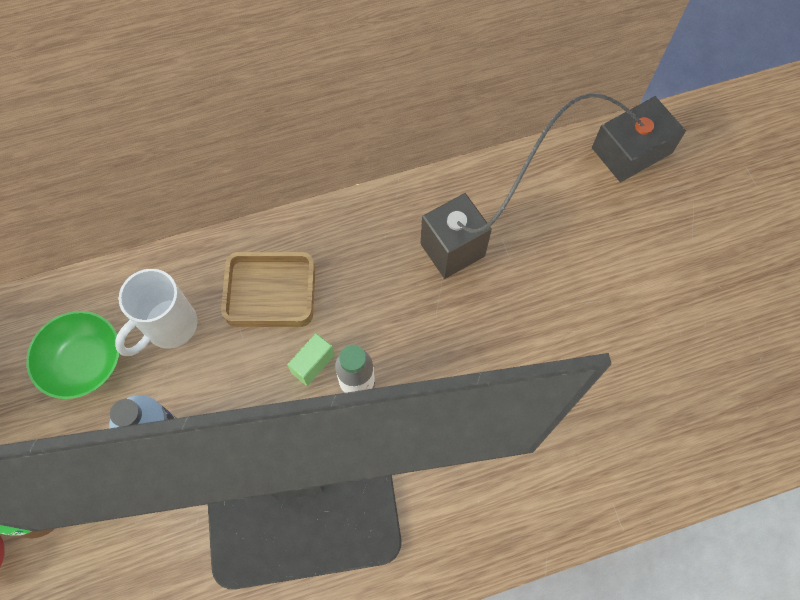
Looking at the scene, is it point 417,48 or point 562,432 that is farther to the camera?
point 417,48

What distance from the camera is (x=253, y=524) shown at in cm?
87.9

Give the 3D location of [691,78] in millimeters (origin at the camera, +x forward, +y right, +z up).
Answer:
(2014, 779, 592)

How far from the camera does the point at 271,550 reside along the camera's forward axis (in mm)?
868

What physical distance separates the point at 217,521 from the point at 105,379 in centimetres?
22.3

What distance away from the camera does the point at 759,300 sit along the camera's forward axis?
0.995 meters

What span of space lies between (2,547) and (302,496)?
33.9cm

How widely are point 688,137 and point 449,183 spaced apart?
14.01 inches

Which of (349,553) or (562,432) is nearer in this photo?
(349,553)

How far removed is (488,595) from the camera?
860mm

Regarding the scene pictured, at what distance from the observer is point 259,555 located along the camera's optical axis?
86.6 cm

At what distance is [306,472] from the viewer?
2.276 feet

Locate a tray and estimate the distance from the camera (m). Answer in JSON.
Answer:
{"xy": [268, 289], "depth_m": 0.997}

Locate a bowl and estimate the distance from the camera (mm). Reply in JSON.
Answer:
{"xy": [72, 355], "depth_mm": 962}

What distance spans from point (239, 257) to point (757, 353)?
684 mm

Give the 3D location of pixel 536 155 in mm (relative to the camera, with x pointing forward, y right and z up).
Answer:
(1078, 195, 207)

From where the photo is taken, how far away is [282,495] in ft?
2.828

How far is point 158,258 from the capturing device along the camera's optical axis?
1.018 m
